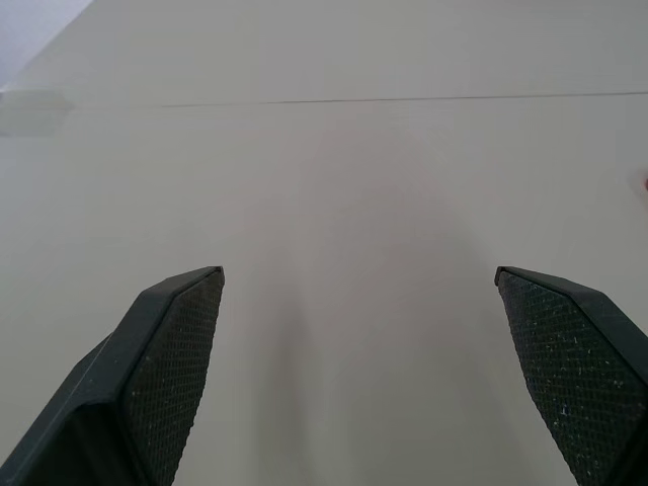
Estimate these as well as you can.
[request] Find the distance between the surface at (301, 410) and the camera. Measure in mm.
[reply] 128 mm
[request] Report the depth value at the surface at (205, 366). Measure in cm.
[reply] 8.8 cm
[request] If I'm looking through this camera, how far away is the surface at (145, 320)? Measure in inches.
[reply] 2.6 in
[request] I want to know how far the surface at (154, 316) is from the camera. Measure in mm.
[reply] 68 mm
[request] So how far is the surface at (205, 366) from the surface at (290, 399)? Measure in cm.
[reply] 5.1 cm
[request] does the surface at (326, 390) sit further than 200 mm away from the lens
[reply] no
